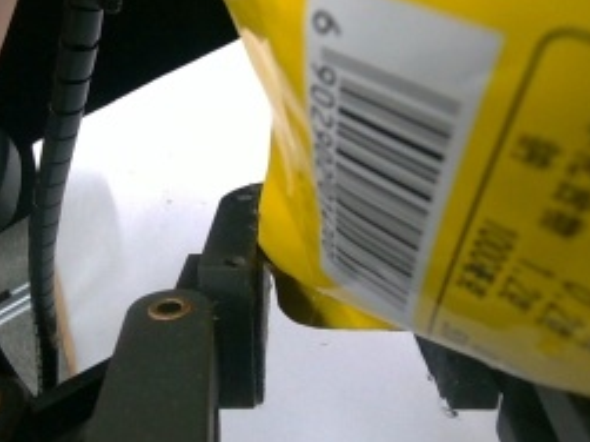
- the spot at (236,422) compared to the spot at (262,168), nearer: the spot at (236,422)
- the spot at (8,172) compared to the spot at (233,137), nearer: the spot at (8,172)
- the spot at (219,116) compared to the spot at (360,379), nearer: the spot at (360,379)
- spatial distance the spot at (360,379) to the spot at (200,184): 0.149 m
- the spot at (200,184) depth (from camera): 0.294 m
